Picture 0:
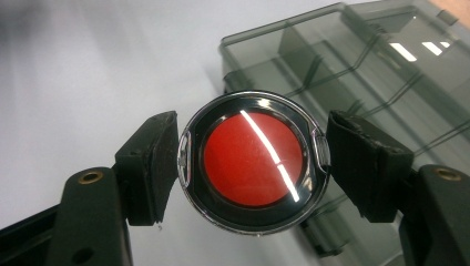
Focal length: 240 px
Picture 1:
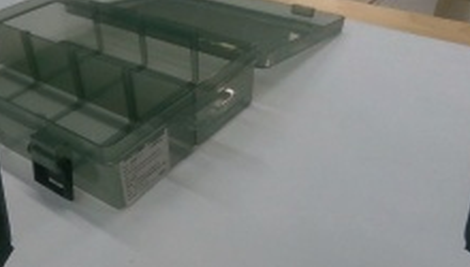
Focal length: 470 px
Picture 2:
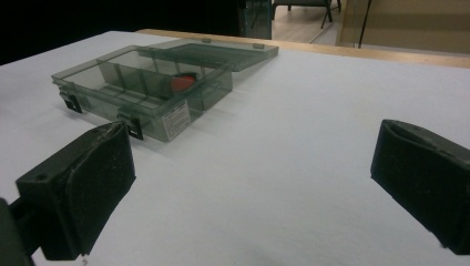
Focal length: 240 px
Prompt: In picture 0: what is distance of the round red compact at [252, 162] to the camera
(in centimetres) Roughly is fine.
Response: 9

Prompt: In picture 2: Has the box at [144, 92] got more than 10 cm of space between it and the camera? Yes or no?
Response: yes

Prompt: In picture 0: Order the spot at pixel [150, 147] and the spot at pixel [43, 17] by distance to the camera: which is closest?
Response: spot at pixel [150, 147]

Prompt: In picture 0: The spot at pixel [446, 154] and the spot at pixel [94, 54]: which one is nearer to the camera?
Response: spot at pixel [446, 154]

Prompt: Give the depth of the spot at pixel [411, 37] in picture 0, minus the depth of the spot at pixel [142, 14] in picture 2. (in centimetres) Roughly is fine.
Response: -71

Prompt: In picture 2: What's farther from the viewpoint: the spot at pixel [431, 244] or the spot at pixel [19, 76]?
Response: spot at pixel [19, 76]

